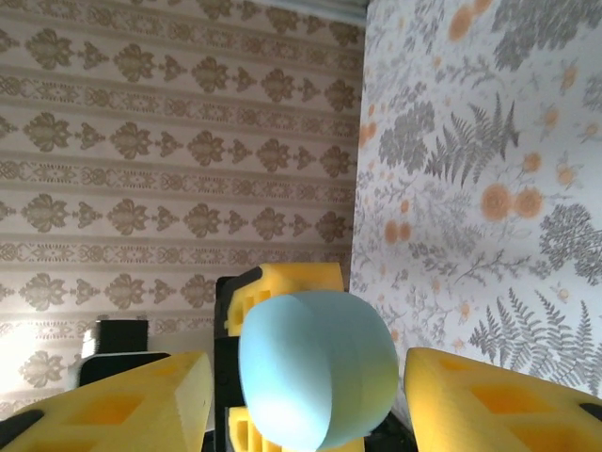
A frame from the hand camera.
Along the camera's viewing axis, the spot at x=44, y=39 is 24.6 in out.
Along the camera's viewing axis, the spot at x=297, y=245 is 31.0 in out.
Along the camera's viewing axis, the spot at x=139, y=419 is 2.4 in out.
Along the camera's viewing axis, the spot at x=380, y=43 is 26.0 in out.
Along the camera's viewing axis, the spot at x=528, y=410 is 2.6 in out.
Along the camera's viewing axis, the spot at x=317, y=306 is 3.7 in out.
